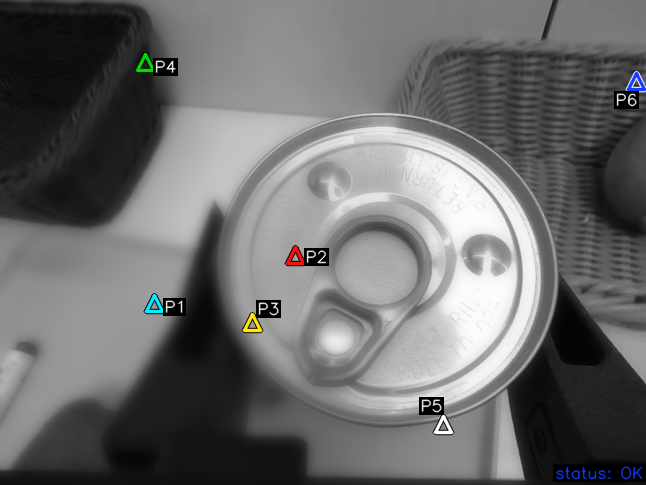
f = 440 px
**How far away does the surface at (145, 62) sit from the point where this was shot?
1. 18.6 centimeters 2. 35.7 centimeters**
2

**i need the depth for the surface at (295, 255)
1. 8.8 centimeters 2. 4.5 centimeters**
1

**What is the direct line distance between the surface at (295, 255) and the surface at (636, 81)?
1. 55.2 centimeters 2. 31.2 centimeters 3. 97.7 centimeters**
2

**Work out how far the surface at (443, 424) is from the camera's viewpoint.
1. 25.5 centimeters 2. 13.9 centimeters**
1

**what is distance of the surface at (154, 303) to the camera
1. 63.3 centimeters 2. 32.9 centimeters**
2

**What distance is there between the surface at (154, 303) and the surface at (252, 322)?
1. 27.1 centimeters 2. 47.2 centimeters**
1

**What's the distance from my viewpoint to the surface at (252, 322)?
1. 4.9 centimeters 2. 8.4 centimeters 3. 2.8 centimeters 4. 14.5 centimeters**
2

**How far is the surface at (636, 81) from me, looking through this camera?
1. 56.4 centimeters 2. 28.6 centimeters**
2

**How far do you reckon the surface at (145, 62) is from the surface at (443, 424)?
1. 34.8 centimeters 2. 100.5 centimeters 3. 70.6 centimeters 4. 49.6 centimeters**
1

